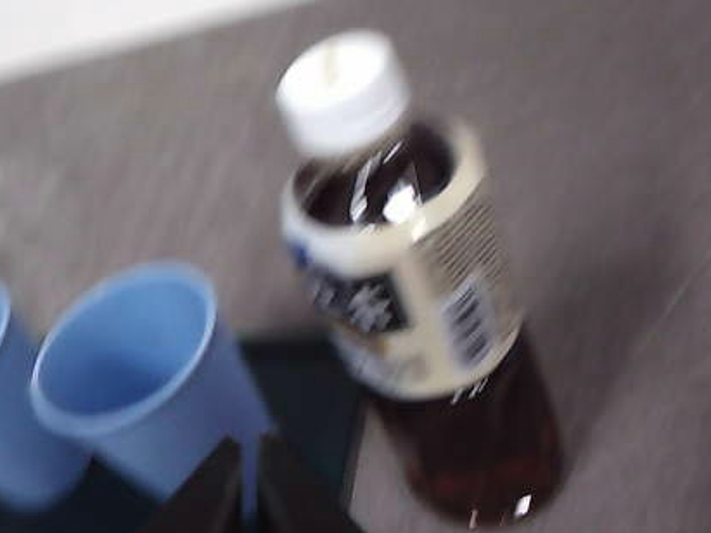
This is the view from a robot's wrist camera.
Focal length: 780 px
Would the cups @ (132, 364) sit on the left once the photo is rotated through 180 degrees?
No
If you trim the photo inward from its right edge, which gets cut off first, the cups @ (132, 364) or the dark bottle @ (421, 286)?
The dark bottle
